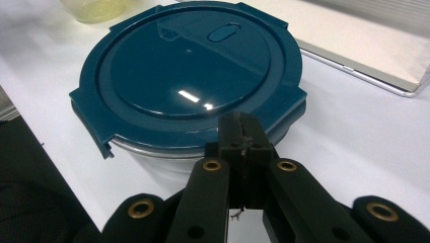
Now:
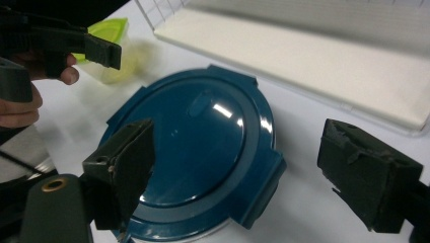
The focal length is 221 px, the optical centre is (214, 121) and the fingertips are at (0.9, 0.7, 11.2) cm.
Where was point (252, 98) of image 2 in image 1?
[280, 38]
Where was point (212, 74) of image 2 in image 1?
[241, 10]
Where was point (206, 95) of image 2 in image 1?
[231, 26]
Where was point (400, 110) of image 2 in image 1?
[398, 72]
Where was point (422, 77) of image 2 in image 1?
[415, 48]
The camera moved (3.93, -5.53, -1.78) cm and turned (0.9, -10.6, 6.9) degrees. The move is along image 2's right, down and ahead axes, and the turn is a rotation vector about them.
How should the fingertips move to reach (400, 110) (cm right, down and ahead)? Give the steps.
Same point in image 1: (398, 72)
Lens distortion: small
Corrected for the turn = (398, 72) rotated by (-0.9, 10.6, -6.9) degrees = (470, 37)
Shift in y = 37 − 110 = -73 px
Pixels from centre = 37 − 121 = -84 px
Depth = (focal length × move down − pixels from centre × move ahead) ÷ shift = (221 × (-5.53) − (-84) × (-1.78)) ÷ (-73) = (-1222.13 − 149.52) ÷ (-73) = -1371.65 ÷ (-73) = 18.8 cm
Right of the camera = (x − centre x) × depth ÷ focal length = (400 − 214) × 18.8 ÷ 221 = 15.8 cm
Down from the camera = (y − centre y) × depth ÷ focal length = (110 − 121) × 18.8 ÷ 221 = -0.9 cm
From the fingertips = (right, down, depth) − fingertips = (15.8, -0.9, 18.8) − (0.9, 0.7, 11.2) = (14.9, -1.6, 7.6) cm
Between the fingers? no
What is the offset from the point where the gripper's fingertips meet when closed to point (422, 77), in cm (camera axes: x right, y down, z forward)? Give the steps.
Same point in image 1: (415, 48)
Lens distortion: small
Corrected for the turn = (415, 48) rotated by (-0.9, 10.6, -6.9) degrees = (490, 5)
Shift in y = 5 − 77 = -72 px
Pixels from centre = 5 − 121 = -116 px
Depth = (focal length × move down − pixels from centre × move ahead) ÷ shift = (221 × (-5.53) − (-116) × (-1.78)) ÷ (-72) = (-1222.13 − 206.48) ÷ (-72) = -1428.61 ÷ (-72) = 19.8 cm
Right of the camera ≈ 18.8 cm
Down from the camera ≈ -4.0 cm
From the fingertips = (right, down, depth) − fingertips = (18.8, -4.0, 19.8) − (0.9, 0.7, 11.2) = (17.9, -4.7, 8.6) cm
Between the fingers? no
